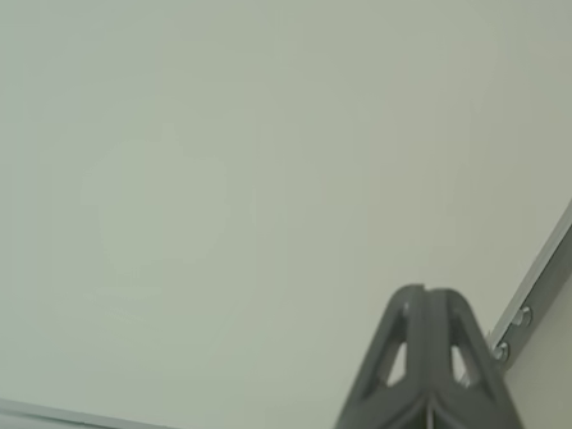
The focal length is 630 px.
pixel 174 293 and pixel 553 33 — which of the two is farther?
pixel 174 293

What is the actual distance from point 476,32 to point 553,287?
1.439 feet

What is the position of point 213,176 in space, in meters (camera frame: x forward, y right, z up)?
(0.839, -0.089, 0.047)

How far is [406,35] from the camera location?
723 mm

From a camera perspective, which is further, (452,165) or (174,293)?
(174,293)

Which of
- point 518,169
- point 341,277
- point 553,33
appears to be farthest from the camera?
point 341,277

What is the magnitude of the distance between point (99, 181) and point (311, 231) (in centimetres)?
27.5

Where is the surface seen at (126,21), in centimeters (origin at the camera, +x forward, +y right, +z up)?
(74.6, -17.0, 21.1)

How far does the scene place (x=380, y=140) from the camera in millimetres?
794

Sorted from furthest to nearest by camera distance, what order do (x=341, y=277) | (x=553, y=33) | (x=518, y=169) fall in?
1. (x=341, y=277)
2. (x=518, y=169)
3. (x=553, y=33)

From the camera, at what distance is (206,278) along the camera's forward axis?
3.035ft

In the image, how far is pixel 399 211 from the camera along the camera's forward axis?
0.847 m

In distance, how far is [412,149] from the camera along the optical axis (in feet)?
2.611

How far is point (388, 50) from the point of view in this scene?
0.735m

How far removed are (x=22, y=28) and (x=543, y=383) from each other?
82.0cm

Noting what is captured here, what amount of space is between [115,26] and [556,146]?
1.787 ft

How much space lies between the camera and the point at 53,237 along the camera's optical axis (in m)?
0.903

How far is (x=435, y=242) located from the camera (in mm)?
867

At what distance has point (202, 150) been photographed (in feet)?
2.692

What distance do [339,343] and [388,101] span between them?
0.404m

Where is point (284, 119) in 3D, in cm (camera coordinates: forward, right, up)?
(79.1, 0.1, 11.5)
